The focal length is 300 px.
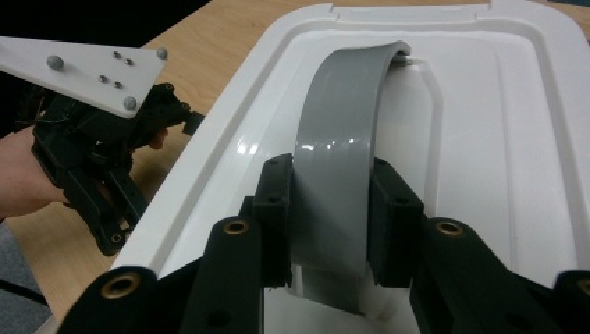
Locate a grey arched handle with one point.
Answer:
(341, 139)

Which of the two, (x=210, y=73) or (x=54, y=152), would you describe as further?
(x=210, y=73)

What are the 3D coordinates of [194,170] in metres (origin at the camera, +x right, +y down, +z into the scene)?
(-0.046, 0.002, 0.138)

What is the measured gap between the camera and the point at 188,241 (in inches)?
5.20

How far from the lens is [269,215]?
73 millimetres

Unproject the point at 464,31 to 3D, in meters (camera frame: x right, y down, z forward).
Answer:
(0.104, -0.083, 0.184)

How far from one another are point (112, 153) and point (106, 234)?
5.4 cm

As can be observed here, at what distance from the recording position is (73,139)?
19.1 centimetres

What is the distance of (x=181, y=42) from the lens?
47.7 centimetres

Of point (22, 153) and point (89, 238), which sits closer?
point (22, 153)

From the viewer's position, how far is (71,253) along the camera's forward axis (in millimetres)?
280

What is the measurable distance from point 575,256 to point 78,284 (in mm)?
329

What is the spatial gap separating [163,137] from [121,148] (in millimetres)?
44

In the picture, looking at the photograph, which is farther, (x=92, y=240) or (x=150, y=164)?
(x=150, y=164)

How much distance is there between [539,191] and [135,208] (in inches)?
8.30

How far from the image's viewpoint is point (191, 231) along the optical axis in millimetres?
134

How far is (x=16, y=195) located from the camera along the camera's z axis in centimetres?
20.4

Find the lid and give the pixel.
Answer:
(480,139)

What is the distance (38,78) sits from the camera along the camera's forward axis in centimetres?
14.7
